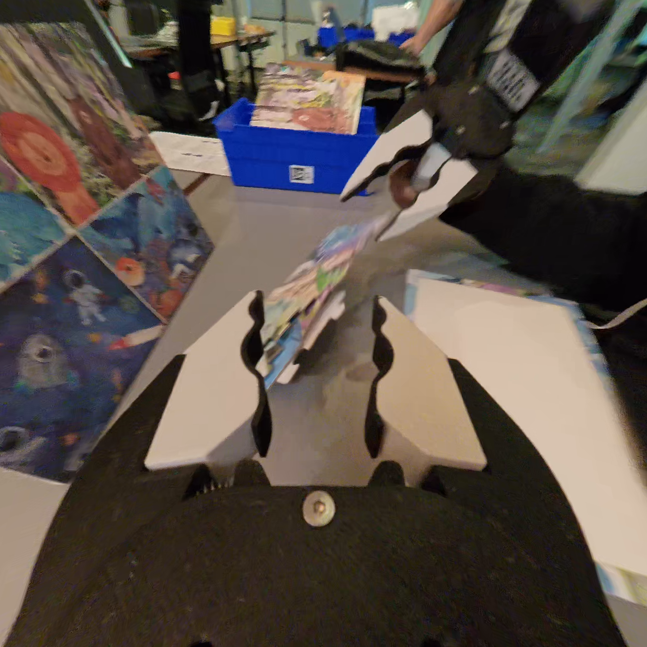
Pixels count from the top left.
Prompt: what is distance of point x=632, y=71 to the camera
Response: 3167 mm or so.

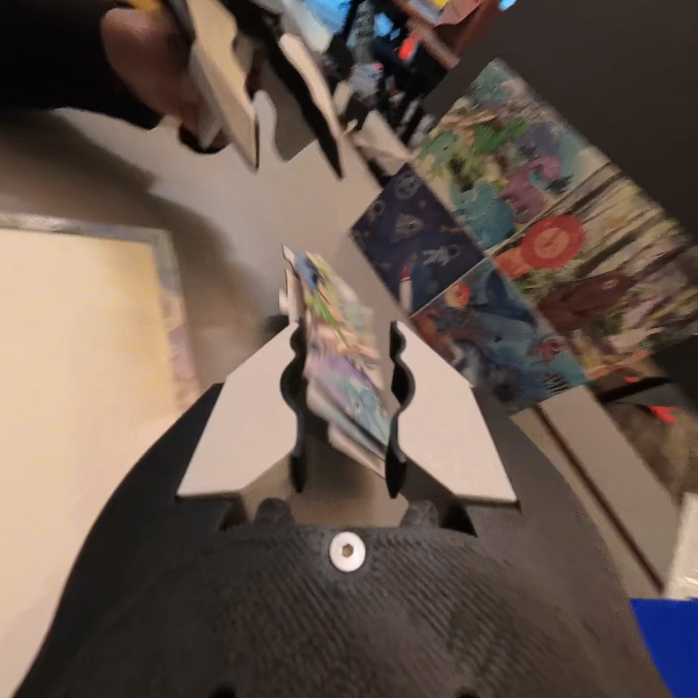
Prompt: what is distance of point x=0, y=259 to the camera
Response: 198 mm or so.

